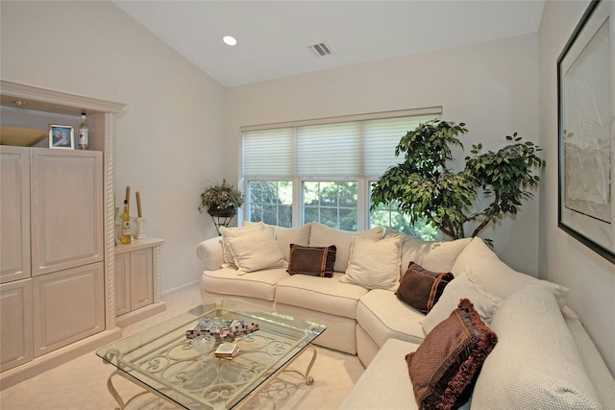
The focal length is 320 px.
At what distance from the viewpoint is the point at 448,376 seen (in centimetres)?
127

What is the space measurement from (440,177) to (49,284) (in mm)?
3360

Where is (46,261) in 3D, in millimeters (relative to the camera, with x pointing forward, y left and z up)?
(2492, 2014, -438)

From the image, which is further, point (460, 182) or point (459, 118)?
point (459, 118)

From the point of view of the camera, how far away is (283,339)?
211 centimetres

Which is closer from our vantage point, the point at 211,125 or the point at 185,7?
the point at 185,7

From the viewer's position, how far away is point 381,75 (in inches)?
143

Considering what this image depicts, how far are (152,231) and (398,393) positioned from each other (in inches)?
134

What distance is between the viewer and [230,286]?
3.17 m

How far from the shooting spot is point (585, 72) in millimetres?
1464

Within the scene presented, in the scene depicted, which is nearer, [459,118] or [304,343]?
[304,343]

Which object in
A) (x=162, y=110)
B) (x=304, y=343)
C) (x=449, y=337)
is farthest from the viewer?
(x=162, y=110)

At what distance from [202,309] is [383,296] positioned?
1.47 meters

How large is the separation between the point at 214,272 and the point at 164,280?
1125 mm

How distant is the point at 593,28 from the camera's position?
4.48 feet

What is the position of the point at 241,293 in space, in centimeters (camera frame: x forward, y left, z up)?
(313, 64, -86)

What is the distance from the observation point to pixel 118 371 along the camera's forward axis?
179 cm

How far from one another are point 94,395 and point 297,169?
313 cm

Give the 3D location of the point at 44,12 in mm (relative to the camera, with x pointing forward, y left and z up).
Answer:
(2910, 2369, 1741)

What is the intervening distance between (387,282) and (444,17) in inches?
96.0

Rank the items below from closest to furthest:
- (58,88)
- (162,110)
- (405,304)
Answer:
1. (405,304)
2. (58,88)
3. (162,110)

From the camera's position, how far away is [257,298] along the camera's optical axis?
306 cm

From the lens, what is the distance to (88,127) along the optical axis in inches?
114
